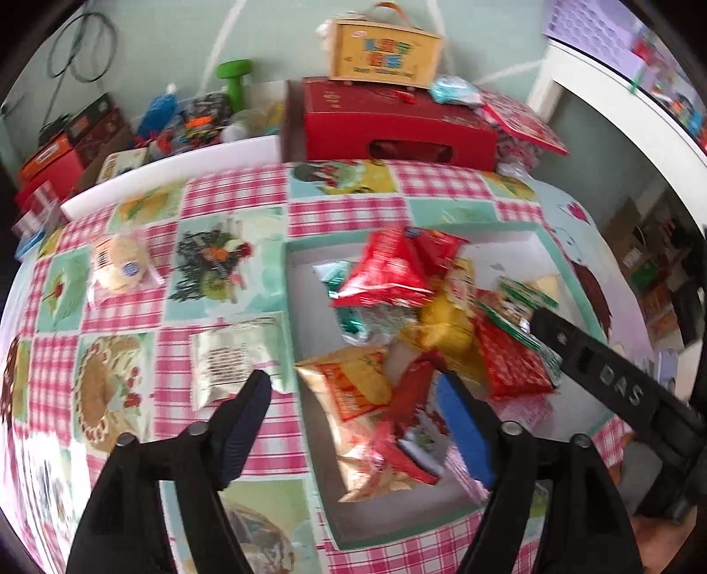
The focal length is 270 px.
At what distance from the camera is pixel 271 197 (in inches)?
10.45

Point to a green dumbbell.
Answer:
(234, 80)

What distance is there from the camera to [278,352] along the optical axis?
185 mm

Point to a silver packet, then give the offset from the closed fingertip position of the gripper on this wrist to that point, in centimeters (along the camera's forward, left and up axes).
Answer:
(234,358), offset (4.9, 8.4, -0.5)

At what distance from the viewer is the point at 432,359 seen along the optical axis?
16.9 centimetres

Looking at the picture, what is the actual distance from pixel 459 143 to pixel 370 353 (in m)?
0.40

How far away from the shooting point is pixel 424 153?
38.1 cm

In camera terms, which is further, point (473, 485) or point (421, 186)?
point (421, 186)

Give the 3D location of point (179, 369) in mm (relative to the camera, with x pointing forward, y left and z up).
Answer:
(186, 142, -54)

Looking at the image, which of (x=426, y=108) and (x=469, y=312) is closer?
(x=469, y=312)

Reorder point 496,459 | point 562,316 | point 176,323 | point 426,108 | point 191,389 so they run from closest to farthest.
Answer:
1. point 496,459
2. point 191,389
3. point 176,323
4. point 562,316
5. point 426,108

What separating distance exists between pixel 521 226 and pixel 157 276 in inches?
15.15

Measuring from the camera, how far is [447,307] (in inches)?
6.78

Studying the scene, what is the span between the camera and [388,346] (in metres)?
0.20

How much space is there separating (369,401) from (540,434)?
0.543 feet

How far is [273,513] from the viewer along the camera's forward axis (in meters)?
0.14

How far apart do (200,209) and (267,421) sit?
0.755ft

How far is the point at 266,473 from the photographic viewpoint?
15.9 cm

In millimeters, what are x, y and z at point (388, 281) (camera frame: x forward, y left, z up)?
(149, -20, 13)
